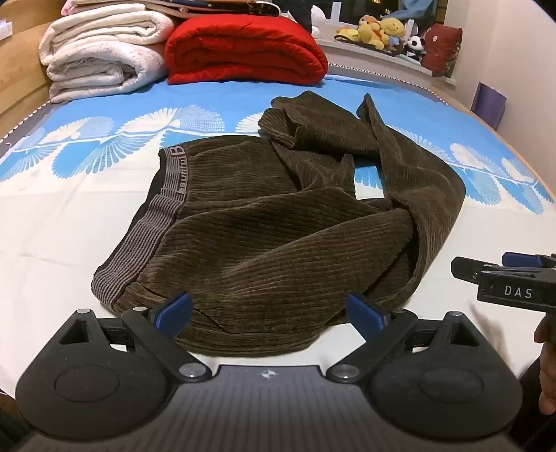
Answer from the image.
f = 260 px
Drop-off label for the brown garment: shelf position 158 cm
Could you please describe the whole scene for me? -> A dark brown garment lies crumpled on a bed covered with a white and blue patterned sheet. Behind it are a rolled red blanket, some folded pale bedding and a few soft toys by the window. Two black gripper fingers reach in from the bottom of the view.
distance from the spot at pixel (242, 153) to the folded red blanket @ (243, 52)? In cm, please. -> 54.4 cm.
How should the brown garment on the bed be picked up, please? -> Gently, by pinching a fabric edge.
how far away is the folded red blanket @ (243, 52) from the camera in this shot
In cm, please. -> 69.9 cm.
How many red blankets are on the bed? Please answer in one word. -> One
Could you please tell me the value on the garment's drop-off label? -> The drop-off label gives 158 cm.
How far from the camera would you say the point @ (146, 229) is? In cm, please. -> 28.6 cm.
